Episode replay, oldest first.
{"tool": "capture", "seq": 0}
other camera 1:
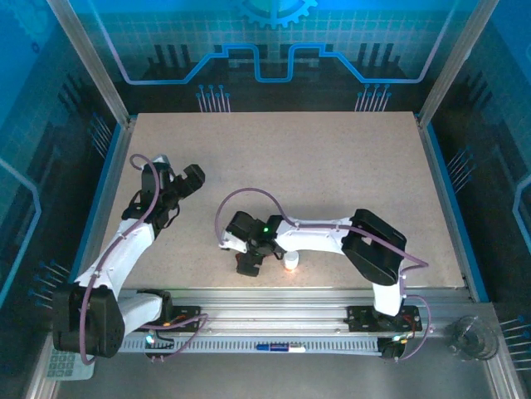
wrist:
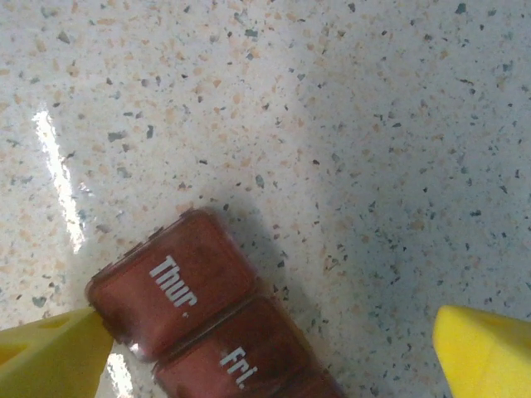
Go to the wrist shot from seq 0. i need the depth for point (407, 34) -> About 4.4 inches
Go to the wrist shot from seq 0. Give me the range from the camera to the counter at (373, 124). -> About 4.4 inches
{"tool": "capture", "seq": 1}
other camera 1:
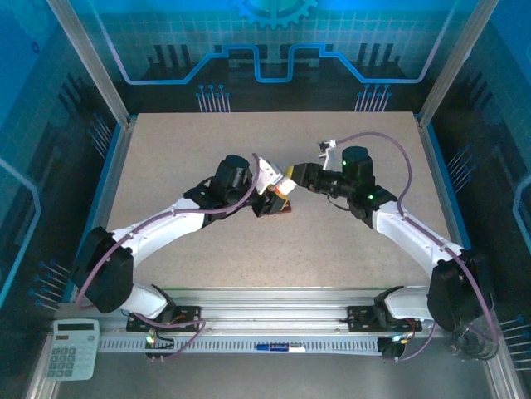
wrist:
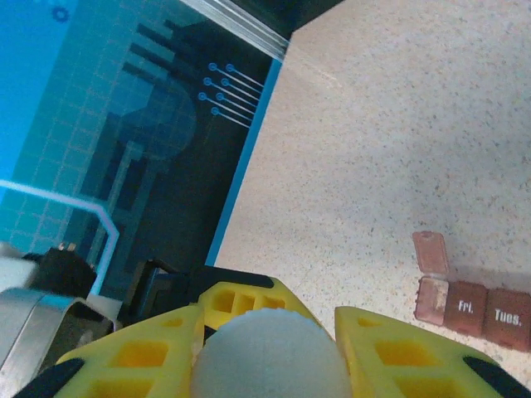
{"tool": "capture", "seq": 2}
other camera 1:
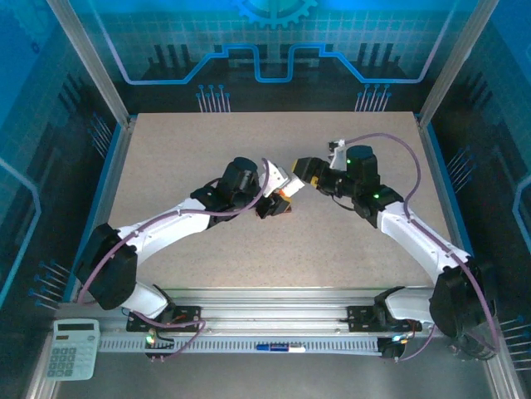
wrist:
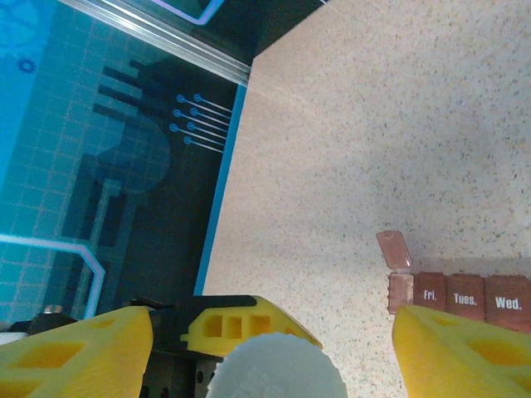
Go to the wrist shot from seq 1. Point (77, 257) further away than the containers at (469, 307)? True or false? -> False
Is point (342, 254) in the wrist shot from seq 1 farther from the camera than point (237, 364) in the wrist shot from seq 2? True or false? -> True
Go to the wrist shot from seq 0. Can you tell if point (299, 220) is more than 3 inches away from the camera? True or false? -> True
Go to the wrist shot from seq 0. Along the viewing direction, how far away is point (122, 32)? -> About 3.9 inches
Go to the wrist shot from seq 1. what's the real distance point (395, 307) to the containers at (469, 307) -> About 3.3 inches
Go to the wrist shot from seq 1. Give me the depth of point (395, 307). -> About 12.7 inches
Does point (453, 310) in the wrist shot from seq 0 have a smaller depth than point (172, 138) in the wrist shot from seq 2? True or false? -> True
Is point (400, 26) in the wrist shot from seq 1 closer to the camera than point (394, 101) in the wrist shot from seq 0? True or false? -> False
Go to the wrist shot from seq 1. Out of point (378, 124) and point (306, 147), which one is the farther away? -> Point (306, 147)
